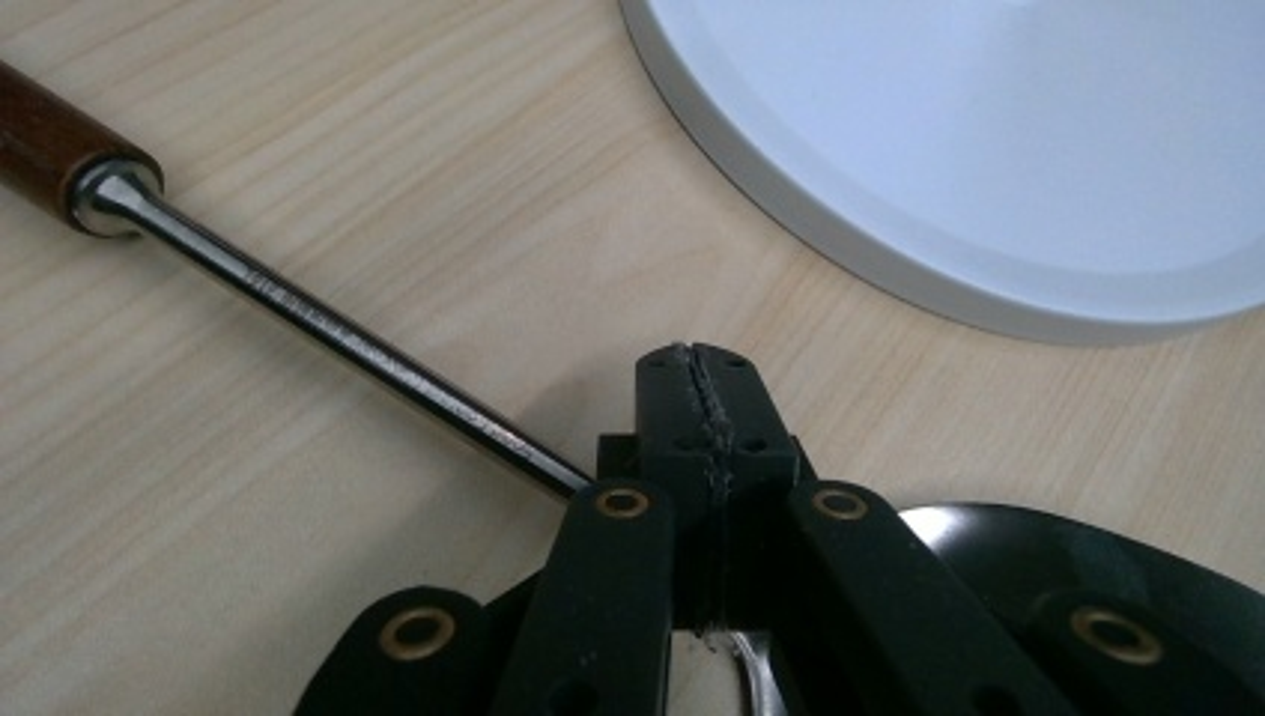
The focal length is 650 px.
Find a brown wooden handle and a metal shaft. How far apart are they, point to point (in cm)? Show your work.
Brown wooden handle: at (55, 141), depth ≈ 10.0 cm
Metal shaft: at (120, 207), depth ≈ 10.1 cm
Gap across the image ≈ 1.3 cm
Depth gap = 10.1 - 10.0 = 0.1 cm
Total distance = √(gap across the image² + depth gap²) = √(1.3² + 0.1²) = 1.3 cm
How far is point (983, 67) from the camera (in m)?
0.161
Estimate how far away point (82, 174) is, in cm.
9.9
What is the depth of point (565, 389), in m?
0.119
